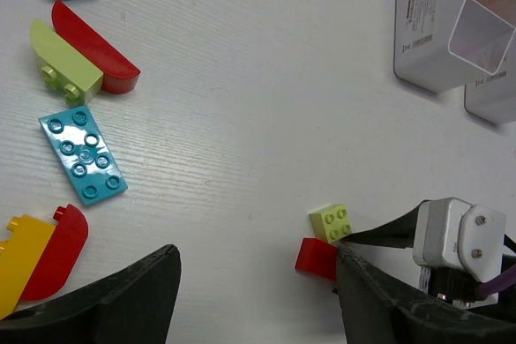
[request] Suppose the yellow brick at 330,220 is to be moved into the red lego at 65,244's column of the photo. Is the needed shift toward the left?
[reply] yes
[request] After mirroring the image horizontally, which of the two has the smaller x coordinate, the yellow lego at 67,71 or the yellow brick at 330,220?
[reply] the yellow brick
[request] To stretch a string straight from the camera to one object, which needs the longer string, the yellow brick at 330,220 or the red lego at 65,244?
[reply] the yellow brick
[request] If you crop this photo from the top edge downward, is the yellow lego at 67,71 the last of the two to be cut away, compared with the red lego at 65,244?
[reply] no
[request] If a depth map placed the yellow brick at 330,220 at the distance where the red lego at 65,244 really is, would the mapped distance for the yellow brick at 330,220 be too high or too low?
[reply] too low
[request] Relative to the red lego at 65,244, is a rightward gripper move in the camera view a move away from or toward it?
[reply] away from
